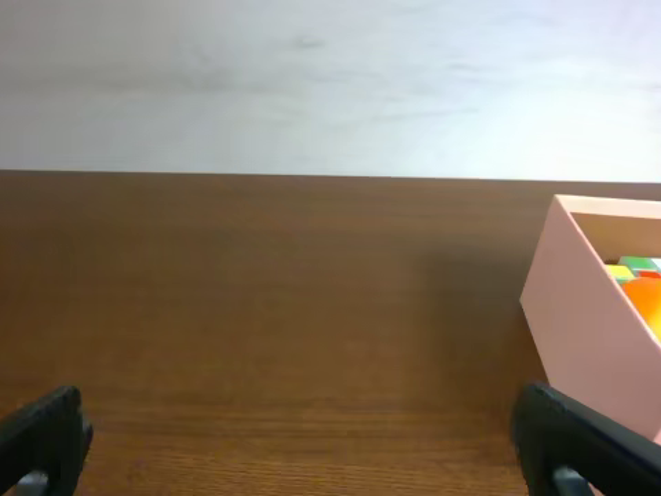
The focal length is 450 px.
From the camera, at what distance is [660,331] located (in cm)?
23.7

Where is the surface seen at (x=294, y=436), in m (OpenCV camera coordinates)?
(-0.023, 0.118, 0.278)

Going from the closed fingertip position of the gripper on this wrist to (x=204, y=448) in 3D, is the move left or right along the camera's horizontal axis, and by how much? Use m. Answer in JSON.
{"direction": "left", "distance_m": 0.071}

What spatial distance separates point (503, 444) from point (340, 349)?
126 millimetres

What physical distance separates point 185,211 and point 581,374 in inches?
16.89

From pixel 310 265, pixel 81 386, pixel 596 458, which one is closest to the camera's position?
pixel 596 458

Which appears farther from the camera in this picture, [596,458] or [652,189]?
[652,189]

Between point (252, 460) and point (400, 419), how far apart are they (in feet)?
0.318

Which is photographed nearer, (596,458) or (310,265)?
(596,458)

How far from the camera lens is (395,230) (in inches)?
19.69

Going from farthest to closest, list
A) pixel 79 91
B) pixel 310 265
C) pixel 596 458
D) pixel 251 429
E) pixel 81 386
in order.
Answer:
pixel 79 91 → pixel 310 265 → pixel 81 386 → pixel 251 429 → pixel 596 458

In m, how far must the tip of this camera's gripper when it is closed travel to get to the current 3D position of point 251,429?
0.208

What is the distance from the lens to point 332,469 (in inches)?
10.26

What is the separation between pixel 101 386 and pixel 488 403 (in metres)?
0.268

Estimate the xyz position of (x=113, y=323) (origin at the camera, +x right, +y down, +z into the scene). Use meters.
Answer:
(-0.180, 0.062, 0.360)

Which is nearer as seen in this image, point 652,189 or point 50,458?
point 50,458

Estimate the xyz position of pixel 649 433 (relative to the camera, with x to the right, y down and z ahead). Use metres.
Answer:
(0.144, 0.084, 0.210)

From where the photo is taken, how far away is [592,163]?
610 millimetres

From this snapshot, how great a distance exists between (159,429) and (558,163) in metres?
0.577

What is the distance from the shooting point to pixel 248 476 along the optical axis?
255mm

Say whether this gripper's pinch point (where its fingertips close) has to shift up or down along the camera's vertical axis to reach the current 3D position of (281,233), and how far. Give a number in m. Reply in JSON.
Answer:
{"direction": "up", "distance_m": 0.050}

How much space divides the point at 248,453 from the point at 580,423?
0.232 metres

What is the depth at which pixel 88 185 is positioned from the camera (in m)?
0.588

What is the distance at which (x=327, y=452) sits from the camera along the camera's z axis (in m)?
0.270

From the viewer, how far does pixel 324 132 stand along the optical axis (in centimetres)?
59.4

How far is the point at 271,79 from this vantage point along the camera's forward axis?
0.558m

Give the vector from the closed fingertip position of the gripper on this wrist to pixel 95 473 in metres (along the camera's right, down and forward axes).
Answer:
(-0.131, 0.098, 0.156)
